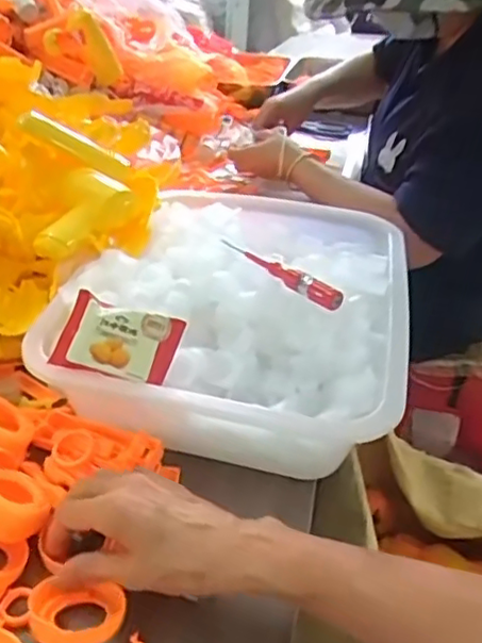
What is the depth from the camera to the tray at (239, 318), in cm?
61.4
